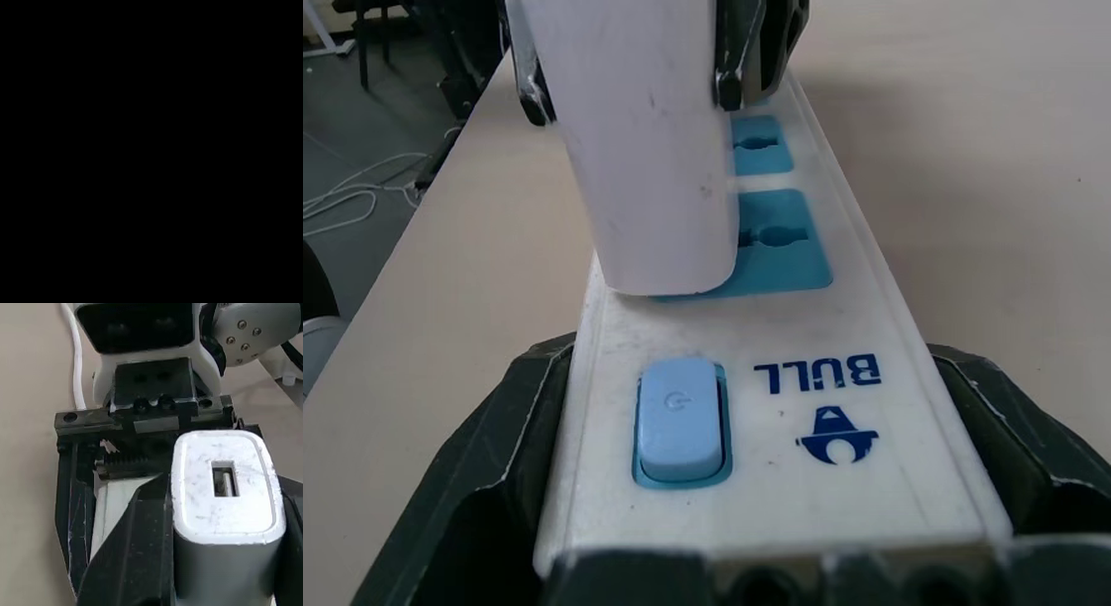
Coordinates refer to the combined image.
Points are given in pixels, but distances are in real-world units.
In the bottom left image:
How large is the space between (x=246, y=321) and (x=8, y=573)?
191 millimetres

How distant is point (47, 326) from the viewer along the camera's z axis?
0.472 m

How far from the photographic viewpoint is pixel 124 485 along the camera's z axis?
0.549ft

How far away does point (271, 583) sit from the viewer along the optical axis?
0.080 metres

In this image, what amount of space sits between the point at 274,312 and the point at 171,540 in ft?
0.676

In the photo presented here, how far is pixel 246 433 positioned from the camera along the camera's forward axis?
10.2 centimetres

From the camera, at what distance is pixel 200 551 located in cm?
7.5

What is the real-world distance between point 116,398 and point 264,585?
110 millimetres

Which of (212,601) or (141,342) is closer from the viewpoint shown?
(212,601)

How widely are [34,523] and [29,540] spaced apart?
0.012m

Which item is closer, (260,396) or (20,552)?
(20,552)

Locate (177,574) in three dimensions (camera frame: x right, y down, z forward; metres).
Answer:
(0.006, 0.025, 0.082)

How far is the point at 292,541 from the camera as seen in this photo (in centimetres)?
7.2

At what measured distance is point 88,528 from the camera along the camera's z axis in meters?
0.157

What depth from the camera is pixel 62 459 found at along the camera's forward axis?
0.181m

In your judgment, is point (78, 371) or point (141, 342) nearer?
point (141, 342)

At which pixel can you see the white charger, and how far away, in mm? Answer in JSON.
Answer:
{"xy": [226, 545], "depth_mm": 73}

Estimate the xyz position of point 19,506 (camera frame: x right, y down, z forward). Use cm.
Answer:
(-7.3, 2.9, 22.2)
